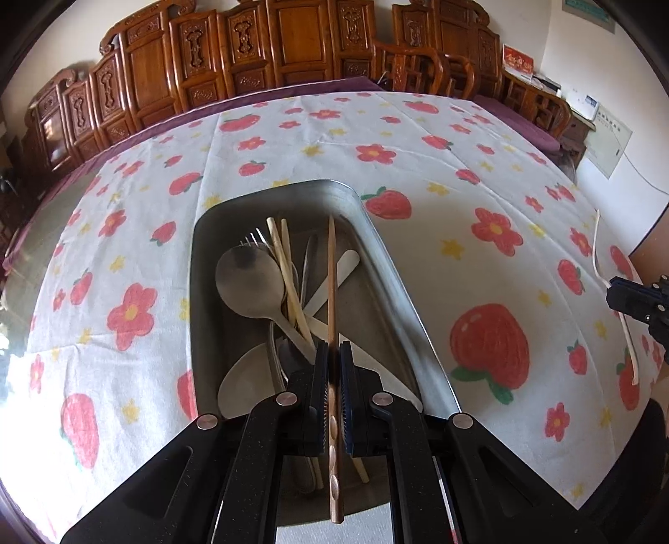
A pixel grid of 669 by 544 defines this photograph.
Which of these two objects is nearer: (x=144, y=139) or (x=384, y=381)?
(x=384, y=381)

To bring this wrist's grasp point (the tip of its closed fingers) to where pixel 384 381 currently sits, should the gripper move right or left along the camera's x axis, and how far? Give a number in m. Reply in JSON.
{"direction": "right", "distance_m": 0.030}

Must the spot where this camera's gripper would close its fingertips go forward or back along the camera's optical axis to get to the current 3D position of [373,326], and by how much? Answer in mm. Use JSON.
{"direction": "forward", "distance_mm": 51}

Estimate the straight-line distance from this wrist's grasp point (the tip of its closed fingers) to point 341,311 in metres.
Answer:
0.059

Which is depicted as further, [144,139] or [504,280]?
[144,139]

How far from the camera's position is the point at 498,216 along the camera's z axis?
25.1 cm

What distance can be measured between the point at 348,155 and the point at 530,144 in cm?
47.7

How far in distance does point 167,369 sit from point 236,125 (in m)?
0.424

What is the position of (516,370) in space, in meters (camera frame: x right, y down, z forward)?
(0.145, 0.069, 0.159)

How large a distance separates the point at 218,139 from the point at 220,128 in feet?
0.187

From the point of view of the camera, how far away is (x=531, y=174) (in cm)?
31.9

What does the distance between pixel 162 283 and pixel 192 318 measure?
11.5cm

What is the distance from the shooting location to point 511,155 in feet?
1.141

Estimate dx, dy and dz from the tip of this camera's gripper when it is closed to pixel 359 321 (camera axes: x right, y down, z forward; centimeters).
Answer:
(1.8, -0.9, 5.3)

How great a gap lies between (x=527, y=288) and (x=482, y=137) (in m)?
0.351

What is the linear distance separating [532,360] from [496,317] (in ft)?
0.174

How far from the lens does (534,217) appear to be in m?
0.255

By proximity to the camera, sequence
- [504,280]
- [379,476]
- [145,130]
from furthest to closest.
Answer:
1. [145,130]
2. [504,280]
3. [379,476]

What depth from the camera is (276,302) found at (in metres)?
0.165

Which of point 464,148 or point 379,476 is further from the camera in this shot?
point 464,148

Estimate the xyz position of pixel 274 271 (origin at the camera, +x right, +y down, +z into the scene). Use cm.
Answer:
(-4.0, -0.9, 16.9)

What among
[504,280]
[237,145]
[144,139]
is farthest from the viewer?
[144,139]

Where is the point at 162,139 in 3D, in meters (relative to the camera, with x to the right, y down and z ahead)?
(-0.372, -0.314, 0.397)

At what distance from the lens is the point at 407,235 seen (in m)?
0.230

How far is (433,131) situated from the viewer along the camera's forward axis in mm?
366

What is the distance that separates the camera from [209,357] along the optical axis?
134 mm

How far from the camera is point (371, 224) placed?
16.3 centimetres
